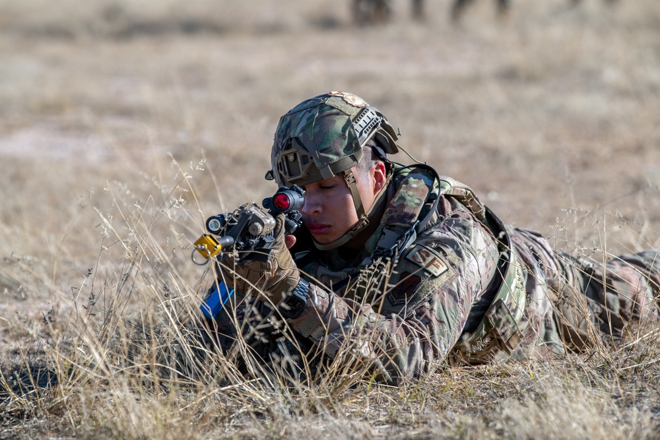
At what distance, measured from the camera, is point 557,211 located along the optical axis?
6113mm

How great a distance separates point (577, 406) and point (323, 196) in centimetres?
133

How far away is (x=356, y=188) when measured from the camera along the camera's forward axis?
10.0 feet

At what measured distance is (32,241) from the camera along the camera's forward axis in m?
5.16

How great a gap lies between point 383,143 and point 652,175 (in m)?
4.73

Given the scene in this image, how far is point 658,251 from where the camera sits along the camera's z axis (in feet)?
11.0

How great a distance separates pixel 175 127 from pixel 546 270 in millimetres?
7335

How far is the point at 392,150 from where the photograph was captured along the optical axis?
329 cm

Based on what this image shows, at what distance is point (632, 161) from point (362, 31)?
12.6 m

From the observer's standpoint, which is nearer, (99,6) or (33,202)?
(33,202)

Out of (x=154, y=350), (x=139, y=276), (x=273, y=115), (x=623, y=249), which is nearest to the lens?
(x=154, y=350)

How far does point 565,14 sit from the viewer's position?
17672mm

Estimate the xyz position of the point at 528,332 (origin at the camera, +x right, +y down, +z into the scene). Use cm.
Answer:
(90, 51, 315)

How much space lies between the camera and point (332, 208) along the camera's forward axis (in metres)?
3.04

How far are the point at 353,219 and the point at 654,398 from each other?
138 centimetres

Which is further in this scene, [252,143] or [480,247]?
[252,143]

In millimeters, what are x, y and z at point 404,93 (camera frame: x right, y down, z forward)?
(1210, -2047, 11219)

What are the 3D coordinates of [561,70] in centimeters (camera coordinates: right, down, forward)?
(389, -250, 1164)

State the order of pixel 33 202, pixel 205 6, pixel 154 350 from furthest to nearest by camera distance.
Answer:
pixel 205 6 > pixel 33 202 > pixel 154 350

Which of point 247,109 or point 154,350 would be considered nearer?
point 154,350

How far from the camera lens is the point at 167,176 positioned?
23.4ft

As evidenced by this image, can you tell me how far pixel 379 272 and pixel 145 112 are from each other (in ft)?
28.2

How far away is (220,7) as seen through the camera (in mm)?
23094
